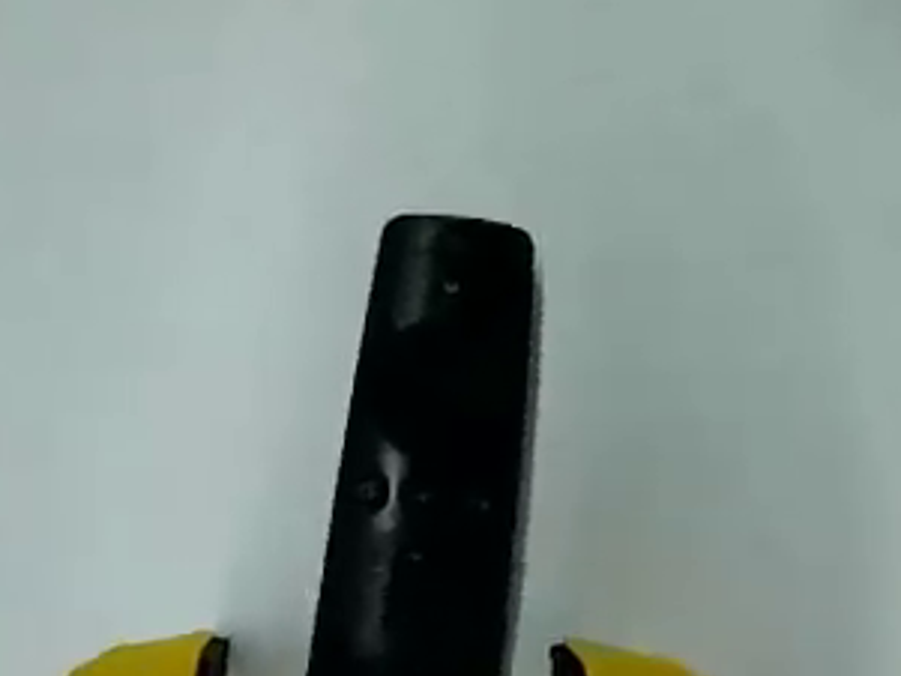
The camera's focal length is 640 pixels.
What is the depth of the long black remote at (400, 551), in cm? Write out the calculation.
Physical size ~ 3.9 cm
Edges: (328, 541), (518, 568)
Size in the image = sqrt((518 - 328)**2 + (568 - 541)**2) = 192 px
Depth = focal length * physical size / size in the image = 640 * 3.9 / 192 = 13.0 cm
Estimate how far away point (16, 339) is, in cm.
15.2
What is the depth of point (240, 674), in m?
0.12
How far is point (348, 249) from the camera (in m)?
0.16
